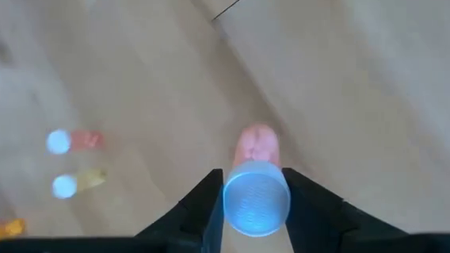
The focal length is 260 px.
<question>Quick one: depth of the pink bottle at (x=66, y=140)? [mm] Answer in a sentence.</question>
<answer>Seen from the camera, the pink bottle at (x=66, y=140) lies at a depth of 293 millimeters.</answer>
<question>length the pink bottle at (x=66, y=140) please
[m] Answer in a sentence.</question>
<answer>A ruler laid along the pink bottle at (x=66, y=140) would read about 0.066 meters.</answer>
